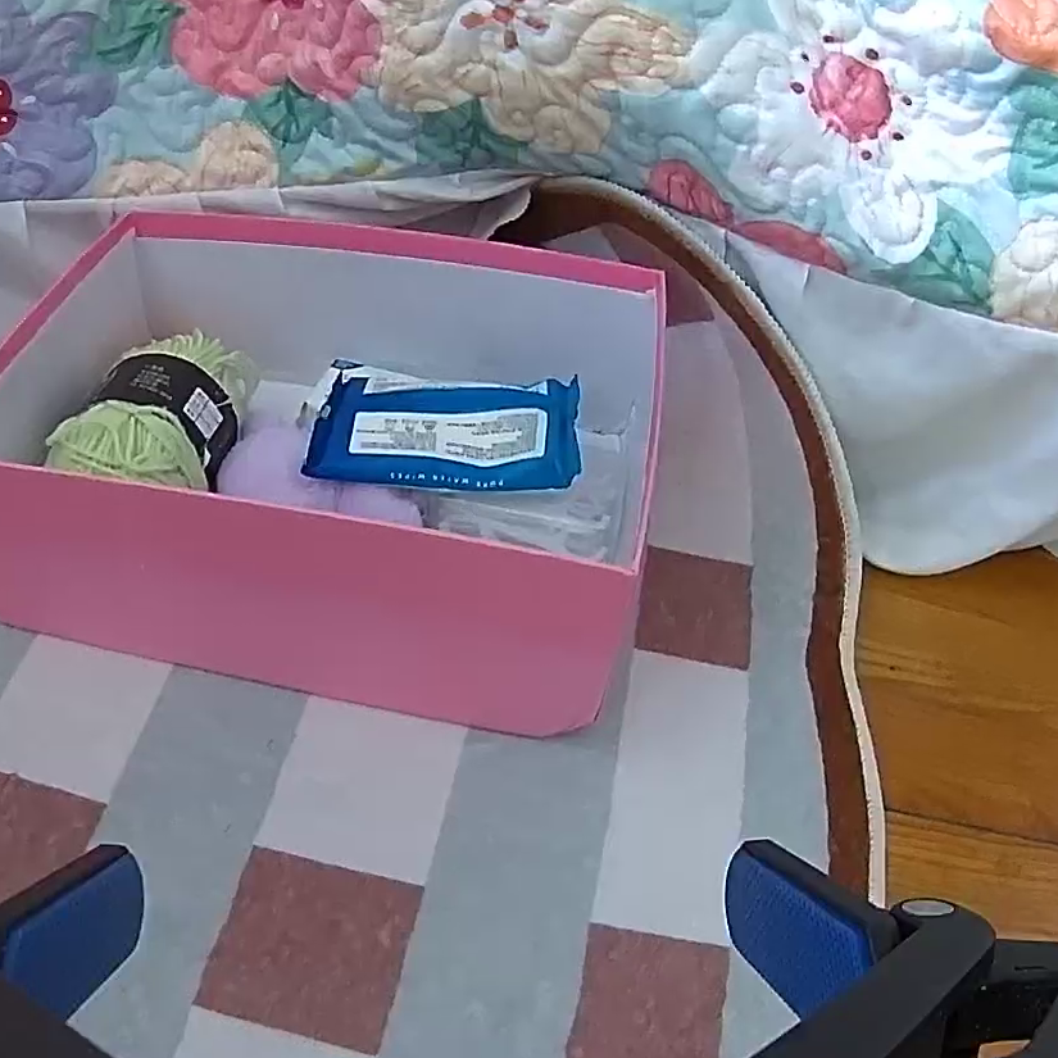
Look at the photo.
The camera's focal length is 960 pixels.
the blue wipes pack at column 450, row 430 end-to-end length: 12.5 centimeters.
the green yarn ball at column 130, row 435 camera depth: 39.6 centimeters.
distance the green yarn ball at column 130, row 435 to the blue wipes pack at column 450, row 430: 14.5 centimeters.
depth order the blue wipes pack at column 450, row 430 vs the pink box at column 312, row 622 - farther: The blue wipes pack.
